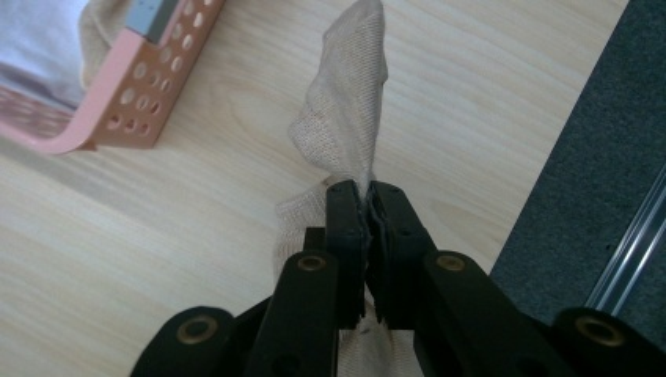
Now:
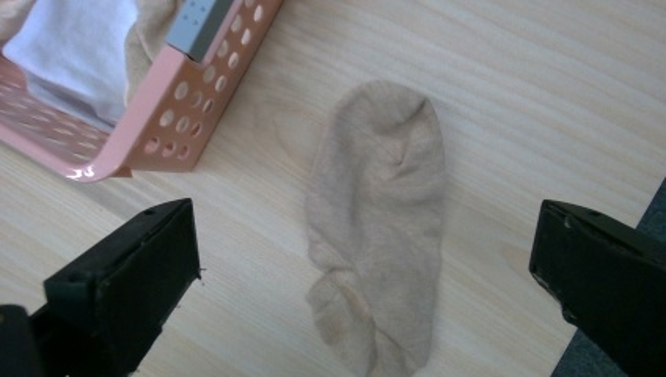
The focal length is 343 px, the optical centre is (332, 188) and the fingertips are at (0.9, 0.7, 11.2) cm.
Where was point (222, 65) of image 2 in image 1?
[177, 47]
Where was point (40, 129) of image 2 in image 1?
[1, 108]
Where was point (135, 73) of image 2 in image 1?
[91, 53]
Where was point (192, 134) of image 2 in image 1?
[151, 112]
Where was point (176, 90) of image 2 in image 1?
[135, 70]
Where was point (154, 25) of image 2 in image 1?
[108, 8]
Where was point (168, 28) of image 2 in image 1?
[122, 11]
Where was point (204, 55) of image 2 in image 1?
[160, 38]
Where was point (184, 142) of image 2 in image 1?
[144, 119]
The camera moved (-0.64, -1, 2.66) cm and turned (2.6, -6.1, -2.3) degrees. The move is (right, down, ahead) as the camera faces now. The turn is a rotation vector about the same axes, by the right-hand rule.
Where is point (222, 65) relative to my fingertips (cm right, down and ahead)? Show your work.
In image 1: (177, 47)
Lens distortion: small
Corrected for the turn = (177, 47) rotated by (-2.6, 6.1, 2.3) degrees = (226, 65)
Parallax in x = 226 − 222 = 4 px, too small to triangulate
Depth ≈ 18.0 cm
Right of the camera = (x − centre x) × depth / focal length = (222 − 332) × 18.0 / 343 = -5.8 cm
Down from the camera = (y − centre y) × depth / focal length = (65 − 188) × 18.0 / 343 = -6.5 cm
From the fingertips = (right, down, depth) − fingertips = (-5.8, -6.5, 18.0) − (0.9, 0.7, 11.2) = (-6.7, -7.2, 6.8) cm
Between the fingers? no
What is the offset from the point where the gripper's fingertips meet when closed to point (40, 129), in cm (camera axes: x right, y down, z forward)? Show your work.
In image 1: (1, 108)
Lens distortion: small
Corrected for the turn = (1, 108) rotated by (-2.6, 6.1, 2.3) degrees = (71, 119)
Parallax in x = 71 − 40 = 31 px
Pixels from centre = 71 − 332 = -261 px
Depth = (focal length × move right − pixels from centre × move ahead) / parallax = (343 × (-0.64) − (-261) × 2.66) / 31 = (-219.52 − (-694.26)) / 31 = 474.74 / 31 = 15.3 cm
Right of the camera ≈ -13.2 cm
Down from the camera ≈ -2.6 cm
From the fingertips = (right, down, depth) − fingertips = (-13.2, -2.6, 15.3) − (0.9, 0.7, 11.2) = (-14.1, -3.3, 4.1) cm
Between the fingers? no
